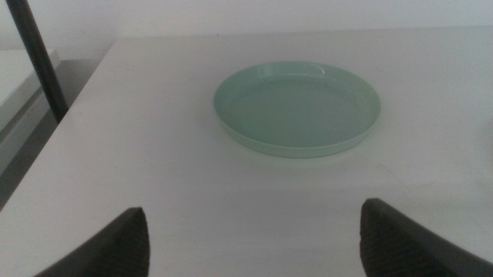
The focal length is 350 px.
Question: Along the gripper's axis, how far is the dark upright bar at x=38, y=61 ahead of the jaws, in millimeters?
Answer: 286 millimeters.

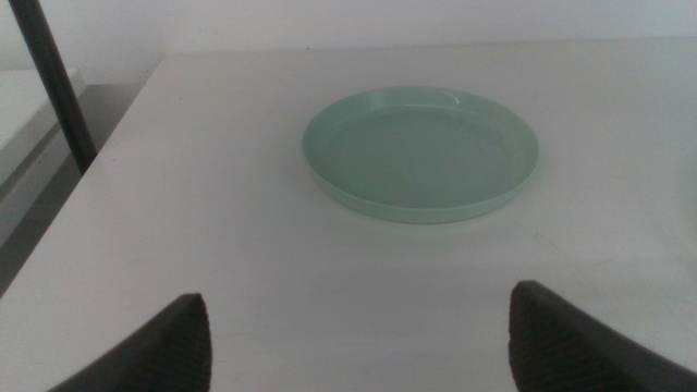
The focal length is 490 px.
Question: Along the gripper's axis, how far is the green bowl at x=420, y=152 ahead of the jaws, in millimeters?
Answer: 299 millimeters.

